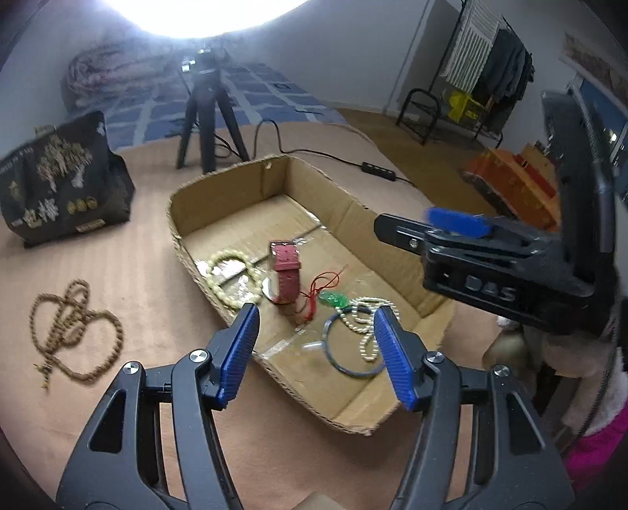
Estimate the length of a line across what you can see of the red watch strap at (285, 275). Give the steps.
Real span ≈ 5.0 cm
Edge pixels: (285, 241), (286, 303)
Span in pixels = √((286 − 285)² + (303 − 241)²) = 62 px
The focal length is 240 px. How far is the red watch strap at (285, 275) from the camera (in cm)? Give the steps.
Depth = focal length × real span / span in pixels = 240 × 5.0 / 62 = 19.4 cm
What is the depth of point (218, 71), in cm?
20.9
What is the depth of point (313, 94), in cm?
151.0
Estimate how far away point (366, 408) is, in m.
0.149
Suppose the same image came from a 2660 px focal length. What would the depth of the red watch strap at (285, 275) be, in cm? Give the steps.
Depth = focal length × real span / span in pixels = 2660 × 5.0 / 62 = 214.5 cm
